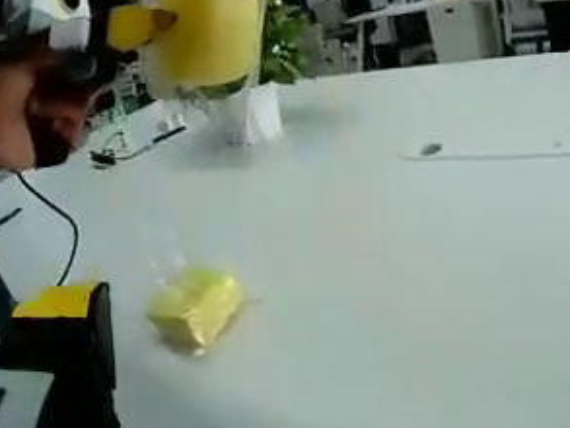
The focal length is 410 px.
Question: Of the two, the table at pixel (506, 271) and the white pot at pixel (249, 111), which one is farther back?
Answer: white pot

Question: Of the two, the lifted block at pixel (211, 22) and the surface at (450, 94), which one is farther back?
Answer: surface at (450, 94)

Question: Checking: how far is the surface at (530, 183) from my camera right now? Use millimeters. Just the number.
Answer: 465

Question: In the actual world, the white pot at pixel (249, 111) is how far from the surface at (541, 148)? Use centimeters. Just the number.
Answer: 61.3

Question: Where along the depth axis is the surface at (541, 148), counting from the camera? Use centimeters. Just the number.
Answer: 52.2

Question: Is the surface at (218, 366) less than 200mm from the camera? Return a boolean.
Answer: False

